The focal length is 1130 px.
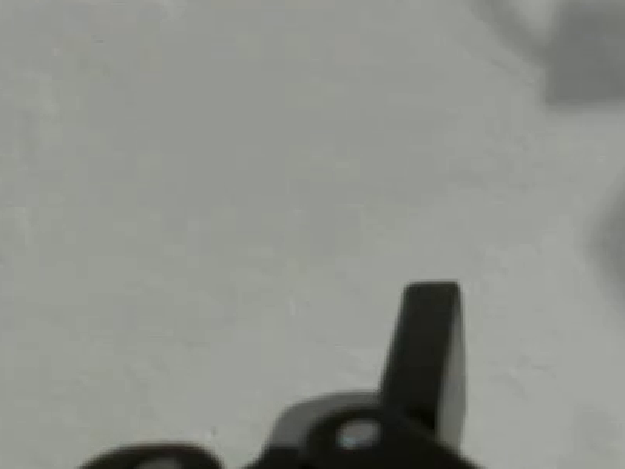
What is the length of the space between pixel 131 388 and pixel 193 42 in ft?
0.333

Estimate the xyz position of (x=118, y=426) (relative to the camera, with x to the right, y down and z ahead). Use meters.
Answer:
(-0.045, 0.047, 0.293)

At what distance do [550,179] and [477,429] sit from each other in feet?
0.279

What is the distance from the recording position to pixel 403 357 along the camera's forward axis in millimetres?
132

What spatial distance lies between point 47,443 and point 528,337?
5.11 inches

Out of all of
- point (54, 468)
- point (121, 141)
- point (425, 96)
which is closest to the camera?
point (54, 468)

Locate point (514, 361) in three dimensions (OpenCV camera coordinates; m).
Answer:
(0.058, 0.037, 0.322)

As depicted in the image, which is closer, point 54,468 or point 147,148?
point 54,468

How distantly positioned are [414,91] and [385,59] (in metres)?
0.014

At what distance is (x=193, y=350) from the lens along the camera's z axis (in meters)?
0.303

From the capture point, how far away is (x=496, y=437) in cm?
31.2

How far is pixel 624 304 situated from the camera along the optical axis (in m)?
0.337

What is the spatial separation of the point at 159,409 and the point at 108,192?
2.34 inches

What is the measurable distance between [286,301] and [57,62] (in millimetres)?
88

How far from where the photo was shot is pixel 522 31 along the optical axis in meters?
0.366

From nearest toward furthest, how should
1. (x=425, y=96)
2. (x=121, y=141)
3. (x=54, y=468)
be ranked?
(x=54, y=468) → (x=121, y=141) → (x=425, y=96)

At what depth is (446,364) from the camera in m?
0.134

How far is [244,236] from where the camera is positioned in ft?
1.044

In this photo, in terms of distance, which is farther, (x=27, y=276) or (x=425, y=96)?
(x=425, y=96)

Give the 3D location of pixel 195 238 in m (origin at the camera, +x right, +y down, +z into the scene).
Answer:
(-0.030, 0.001, 0.315)

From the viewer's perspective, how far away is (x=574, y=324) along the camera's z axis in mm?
330

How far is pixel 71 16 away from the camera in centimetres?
33.1
